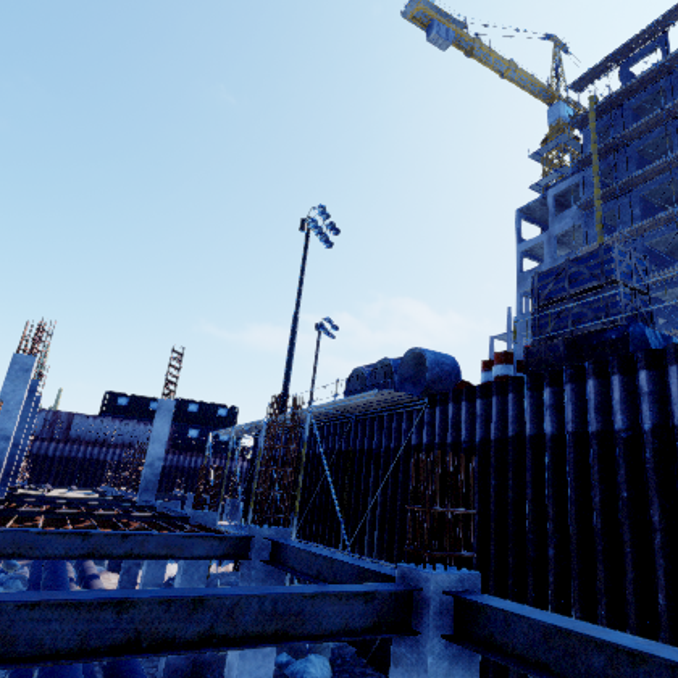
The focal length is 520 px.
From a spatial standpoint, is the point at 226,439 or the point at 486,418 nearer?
the point at 486,418

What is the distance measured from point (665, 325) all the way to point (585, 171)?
1587 cm

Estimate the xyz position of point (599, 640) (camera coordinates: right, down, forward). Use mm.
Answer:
(1731, 1982, 3301)

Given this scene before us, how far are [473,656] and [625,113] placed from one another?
146ft

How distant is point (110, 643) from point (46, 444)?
44570mm

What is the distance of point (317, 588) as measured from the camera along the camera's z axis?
4597mm

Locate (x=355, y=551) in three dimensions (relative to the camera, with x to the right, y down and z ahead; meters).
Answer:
(0.57, 5.89, 14.70)

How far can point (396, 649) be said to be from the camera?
16.5 feet

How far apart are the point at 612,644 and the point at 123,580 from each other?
22.0 m

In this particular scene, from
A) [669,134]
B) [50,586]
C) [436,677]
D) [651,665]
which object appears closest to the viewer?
[651,665]

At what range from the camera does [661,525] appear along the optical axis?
7125 millimetres

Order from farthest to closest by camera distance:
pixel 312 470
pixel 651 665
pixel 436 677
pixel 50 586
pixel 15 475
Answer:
pixel 15 475, pixel 312 470, pixel 50 586, pixel 436 677, pixel 651 665

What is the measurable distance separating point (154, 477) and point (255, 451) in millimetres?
4302

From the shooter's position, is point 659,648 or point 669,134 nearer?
point 659,648

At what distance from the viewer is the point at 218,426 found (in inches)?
2118

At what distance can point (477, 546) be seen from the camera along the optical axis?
10.4 metres

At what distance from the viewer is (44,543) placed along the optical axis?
26.7 ft

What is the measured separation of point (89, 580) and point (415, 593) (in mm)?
18902

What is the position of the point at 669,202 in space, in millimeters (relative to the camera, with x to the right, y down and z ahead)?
(25326, -10435, 36332)

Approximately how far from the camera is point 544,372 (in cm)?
969

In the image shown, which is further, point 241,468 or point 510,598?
point 241,468

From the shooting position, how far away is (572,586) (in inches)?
328

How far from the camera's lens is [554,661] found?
12.3 ft
